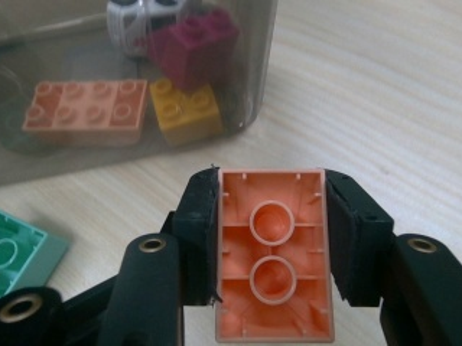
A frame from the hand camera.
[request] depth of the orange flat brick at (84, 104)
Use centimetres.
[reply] 16.9 cm
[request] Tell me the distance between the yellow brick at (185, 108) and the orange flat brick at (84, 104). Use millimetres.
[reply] 56 mm
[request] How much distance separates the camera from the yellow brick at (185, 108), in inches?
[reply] 6.5 in
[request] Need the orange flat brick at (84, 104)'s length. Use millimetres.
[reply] 64 mm
